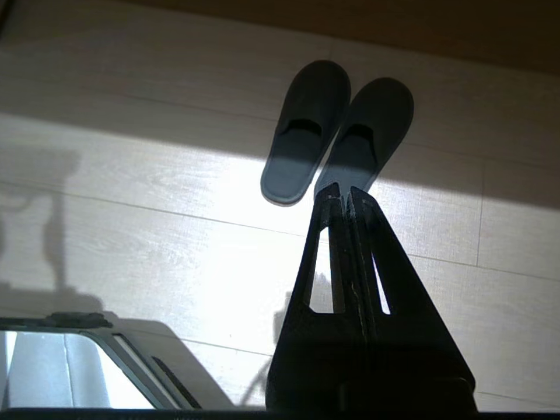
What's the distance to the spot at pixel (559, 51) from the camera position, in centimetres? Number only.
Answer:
67.1
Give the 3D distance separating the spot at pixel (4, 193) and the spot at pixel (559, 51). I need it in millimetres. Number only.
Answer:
1042
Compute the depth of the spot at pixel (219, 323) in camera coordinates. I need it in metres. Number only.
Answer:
0.613
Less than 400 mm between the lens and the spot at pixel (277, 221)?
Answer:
nope
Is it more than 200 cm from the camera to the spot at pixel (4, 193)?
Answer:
nope
